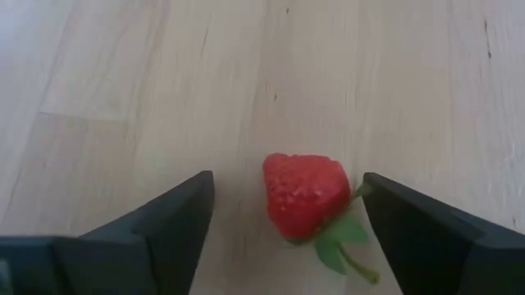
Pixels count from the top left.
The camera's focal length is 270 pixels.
Wrist camera view: which way, up or down, to aim the gripper at the strawberry at x=305, y=179?
Answer: up
